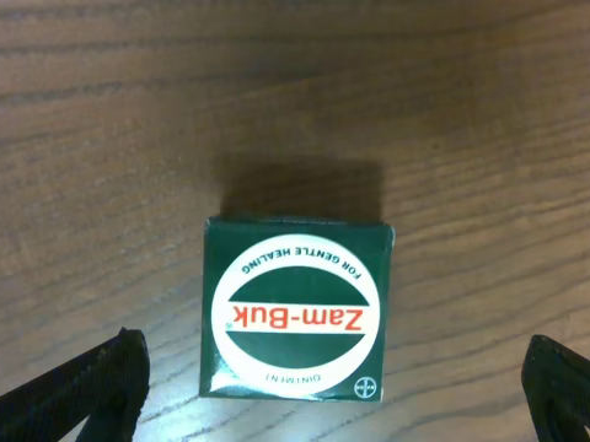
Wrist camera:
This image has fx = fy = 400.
Input: Horizontal alignment with the box at (298,311) requires moving which way, left or right?
Output: left
Input: How far does the arm still need to advance before the fingertips are even with the box at (298,311)?
Output: around 0.035 meters
